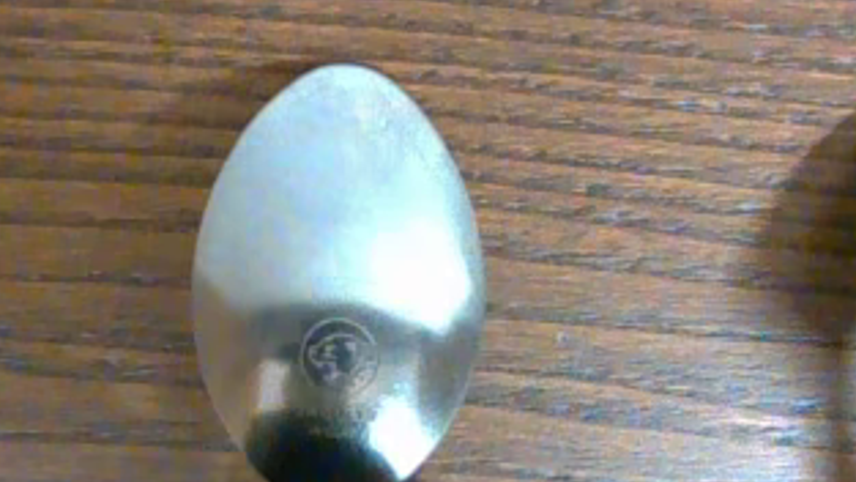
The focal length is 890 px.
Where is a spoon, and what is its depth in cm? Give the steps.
Position in the image: (337, 253)
Opposite edges: (214, 401), (460, 401)
Size in pixels = 460 - 214 = 246 px
True size ≈ 2.5 cm
Distance = focal length · true size / size in pixels = 890 · 2.5 / 246 = 9.0 cm
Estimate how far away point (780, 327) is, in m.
0.10
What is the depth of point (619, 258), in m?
0.10
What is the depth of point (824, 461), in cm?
9.8
